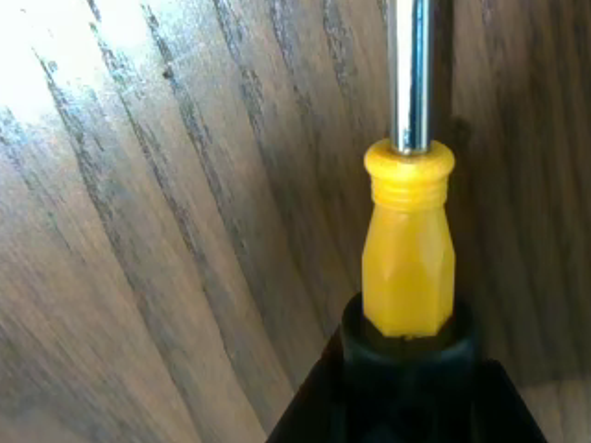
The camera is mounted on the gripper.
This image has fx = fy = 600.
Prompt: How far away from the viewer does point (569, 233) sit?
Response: 82 millimeters

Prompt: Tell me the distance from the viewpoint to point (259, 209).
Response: 83 millimeters

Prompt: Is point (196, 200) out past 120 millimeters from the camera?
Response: No

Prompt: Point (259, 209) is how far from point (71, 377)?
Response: 41 millimeters

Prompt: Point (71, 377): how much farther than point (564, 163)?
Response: 23 millimeters

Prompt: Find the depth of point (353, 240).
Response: 85 millimeters

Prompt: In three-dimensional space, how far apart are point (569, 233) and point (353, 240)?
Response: 32 millimeters

